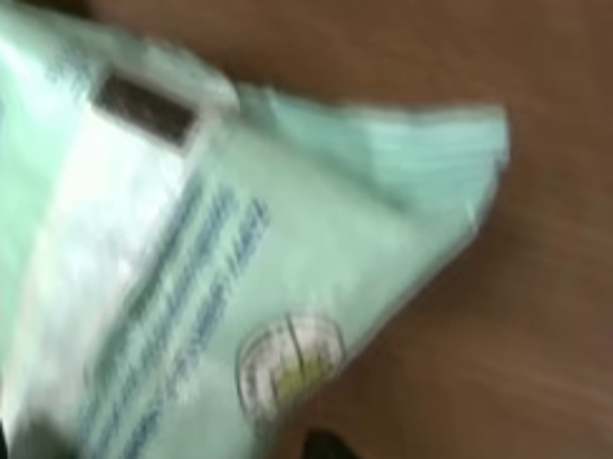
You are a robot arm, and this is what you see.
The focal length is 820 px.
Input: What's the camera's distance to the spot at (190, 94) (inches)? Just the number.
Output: 4
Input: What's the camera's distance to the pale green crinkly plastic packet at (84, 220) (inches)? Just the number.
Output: 4
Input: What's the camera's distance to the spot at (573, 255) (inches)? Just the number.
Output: 5
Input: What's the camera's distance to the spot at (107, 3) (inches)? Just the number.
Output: 4
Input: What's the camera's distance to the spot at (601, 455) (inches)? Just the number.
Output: 5
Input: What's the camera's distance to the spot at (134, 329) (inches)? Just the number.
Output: 4
